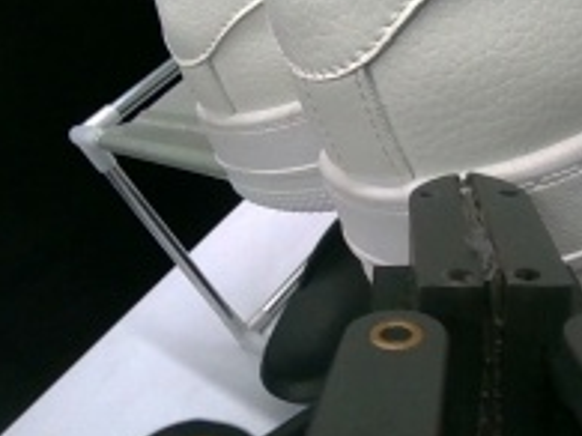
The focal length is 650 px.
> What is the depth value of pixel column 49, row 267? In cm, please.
~132 centimetres
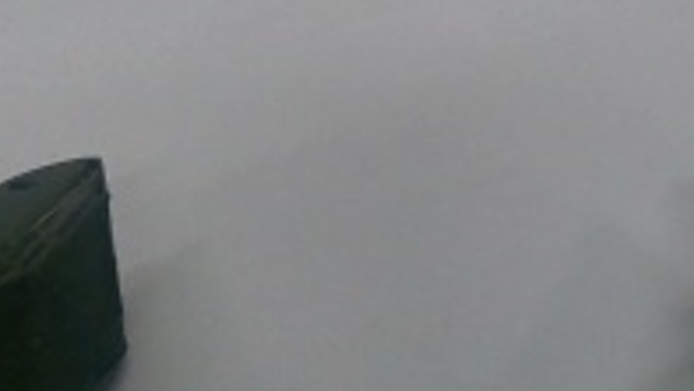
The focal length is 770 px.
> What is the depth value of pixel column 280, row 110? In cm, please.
~13 centimetres
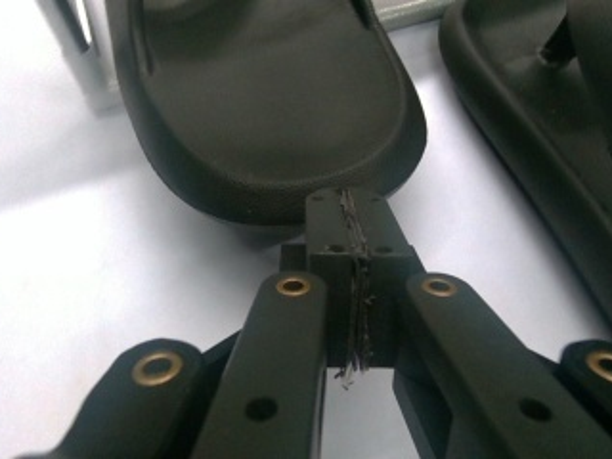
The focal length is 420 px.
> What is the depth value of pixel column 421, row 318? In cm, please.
~7 centimetres
